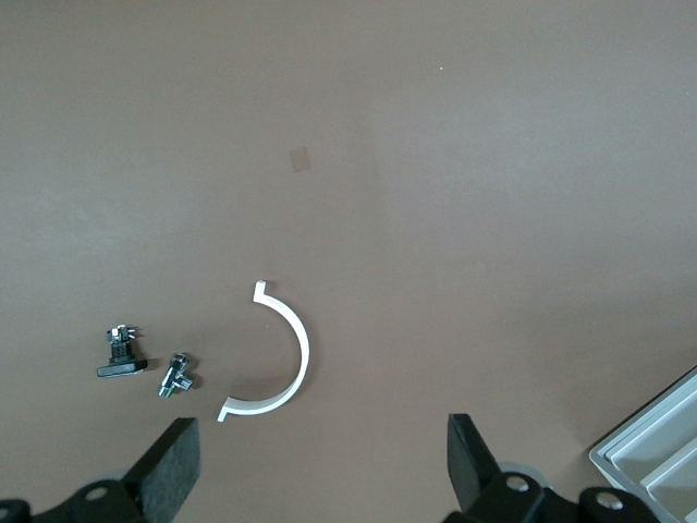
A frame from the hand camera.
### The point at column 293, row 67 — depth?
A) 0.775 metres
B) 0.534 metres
B)

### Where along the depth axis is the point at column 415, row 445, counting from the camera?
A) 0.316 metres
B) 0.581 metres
B)

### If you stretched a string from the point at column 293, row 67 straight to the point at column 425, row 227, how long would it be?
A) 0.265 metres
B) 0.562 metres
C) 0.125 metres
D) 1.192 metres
A)

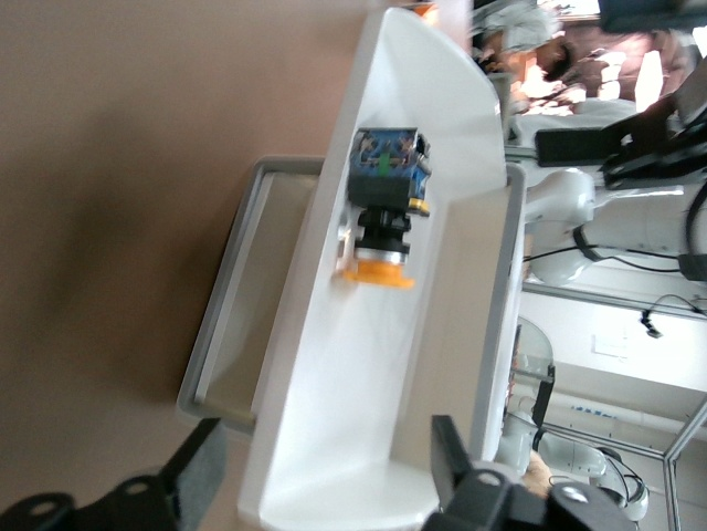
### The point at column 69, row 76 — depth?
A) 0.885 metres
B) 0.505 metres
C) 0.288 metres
C)

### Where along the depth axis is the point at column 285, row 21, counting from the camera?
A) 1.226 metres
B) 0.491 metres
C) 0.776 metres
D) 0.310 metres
B)

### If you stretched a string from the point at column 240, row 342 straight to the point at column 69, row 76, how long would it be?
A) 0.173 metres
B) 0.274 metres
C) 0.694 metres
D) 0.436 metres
B)

